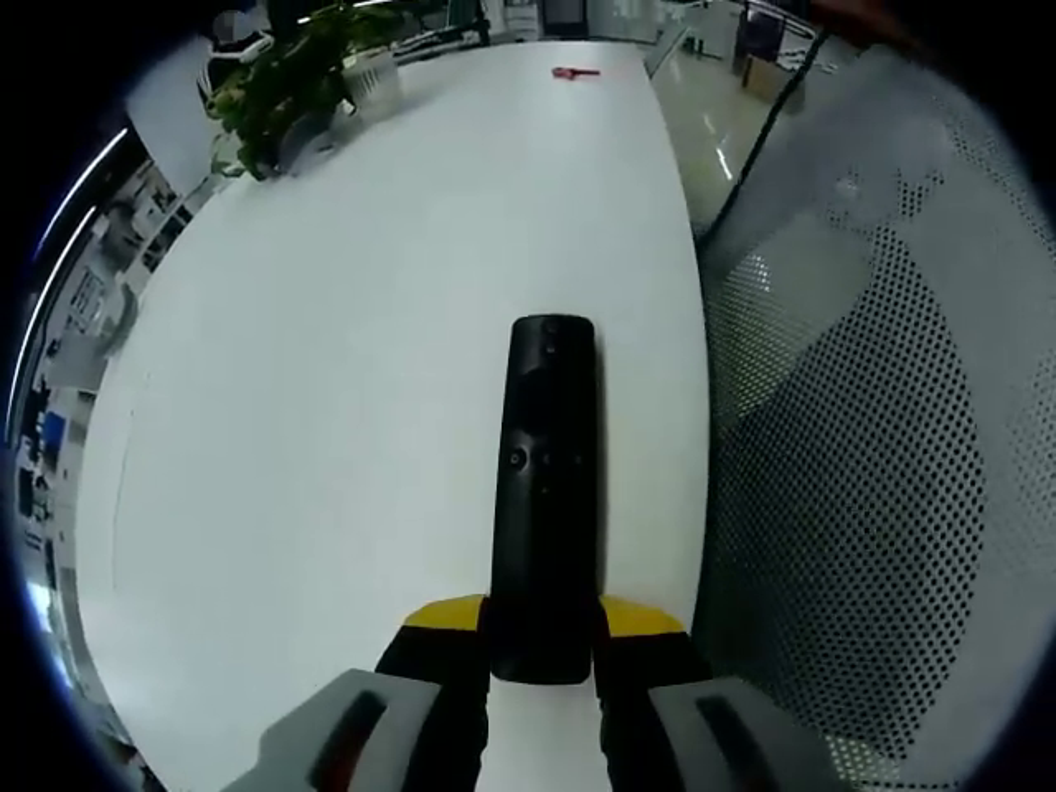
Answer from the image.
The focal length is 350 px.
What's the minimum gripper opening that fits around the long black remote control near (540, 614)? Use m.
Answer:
Somewhere near 0.034 metres.
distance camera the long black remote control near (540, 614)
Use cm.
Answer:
Its depth is about 10.0 centimetres.
